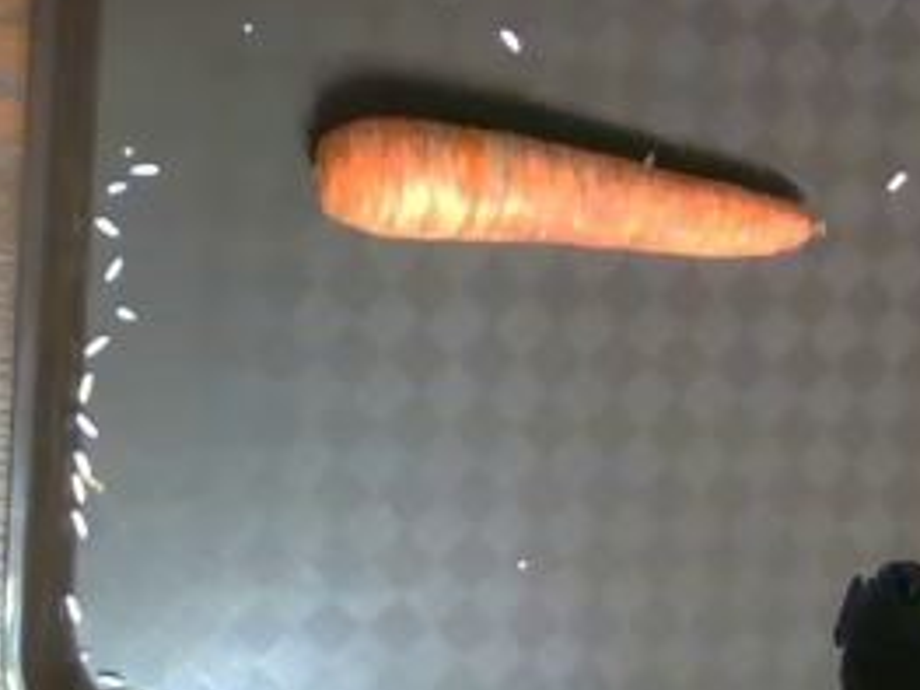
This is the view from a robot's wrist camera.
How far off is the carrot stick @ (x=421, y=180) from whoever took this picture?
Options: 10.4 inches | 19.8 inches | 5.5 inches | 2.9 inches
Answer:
10.4 inches
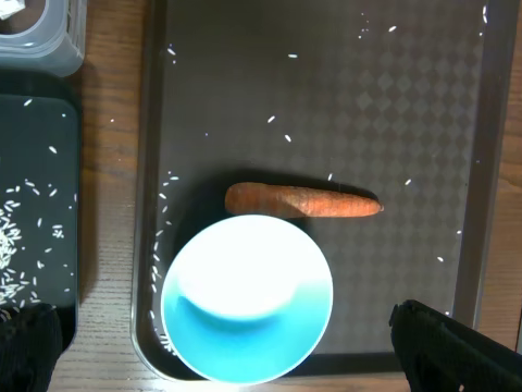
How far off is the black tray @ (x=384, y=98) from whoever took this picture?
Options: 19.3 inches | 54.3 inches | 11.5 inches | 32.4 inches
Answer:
11.5 inches
